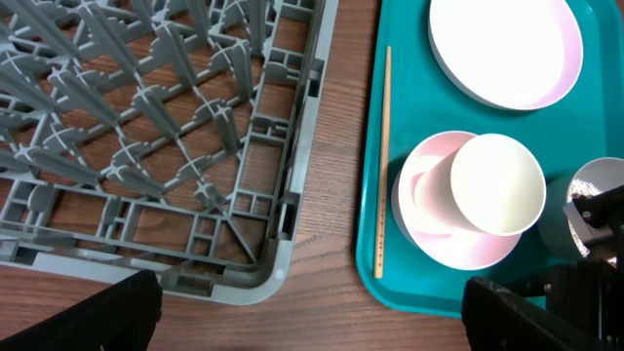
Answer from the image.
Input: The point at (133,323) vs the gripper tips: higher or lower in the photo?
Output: Lower
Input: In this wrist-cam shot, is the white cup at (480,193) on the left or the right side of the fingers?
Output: Right
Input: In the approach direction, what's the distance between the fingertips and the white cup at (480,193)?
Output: 0.129m
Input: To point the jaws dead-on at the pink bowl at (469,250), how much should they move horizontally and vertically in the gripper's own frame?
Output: 0.138m right, then 0.108m down
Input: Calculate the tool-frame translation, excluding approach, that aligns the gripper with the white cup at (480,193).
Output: 0.122m right, then 0.040m down
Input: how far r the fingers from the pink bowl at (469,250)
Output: 0.230m
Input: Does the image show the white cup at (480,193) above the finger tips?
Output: Yes
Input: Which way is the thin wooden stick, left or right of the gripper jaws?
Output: Right
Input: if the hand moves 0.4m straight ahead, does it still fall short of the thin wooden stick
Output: No
